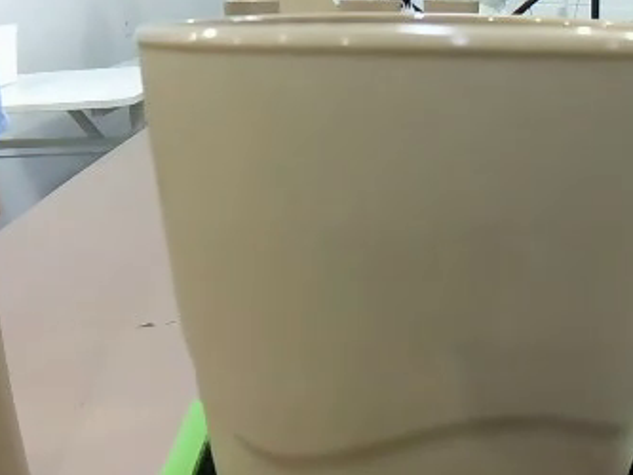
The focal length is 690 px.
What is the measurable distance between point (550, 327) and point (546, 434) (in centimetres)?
1.6

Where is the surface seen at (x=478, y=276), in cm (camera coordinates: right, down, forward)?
(1.6, 0.4, 6.6)

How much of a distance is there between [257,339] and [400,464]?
0.023 m

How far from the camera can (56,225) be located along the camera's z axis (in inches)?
20.36

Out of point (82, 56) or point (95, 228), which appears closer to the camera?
point (95, 228)

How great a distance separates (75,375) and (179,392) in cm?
5.4

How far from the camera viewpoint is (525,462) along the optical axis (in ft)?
0.257

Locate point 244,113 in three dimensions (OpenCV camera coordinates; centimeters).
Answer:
(-0.7, -1.1, 6.3)

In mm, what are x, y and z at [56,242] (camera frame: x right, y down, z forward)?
(-190, 5, 481)

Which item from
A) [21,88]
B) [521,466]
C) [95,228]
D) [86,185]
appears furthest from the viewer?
[21,88]

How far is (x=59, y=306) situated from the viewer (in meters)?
0.375

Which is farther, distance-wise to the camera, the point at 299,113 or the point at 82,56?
the point at 82,56

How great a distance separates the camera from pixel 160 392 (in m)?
0.292

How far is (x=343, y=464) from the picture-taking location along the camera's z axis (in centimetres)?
7.9

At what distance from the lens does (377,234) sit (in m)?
0.064

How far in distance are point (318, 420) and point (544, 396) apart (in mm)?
26

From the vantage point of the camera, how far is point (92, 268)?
1.405ft

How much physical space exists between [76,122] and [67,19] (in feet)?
4.666

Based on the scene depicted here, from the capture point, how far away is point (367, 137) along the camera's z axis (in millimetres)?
60

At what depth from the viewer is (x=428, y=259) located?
0.065m

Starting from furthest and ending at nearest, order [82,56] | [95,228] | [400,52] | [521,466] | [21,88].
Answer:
[82,56]
[21,88]
[95,228]
[521,466]
[400,52]

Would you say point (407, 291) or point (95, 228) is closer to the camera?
point (407, 291)
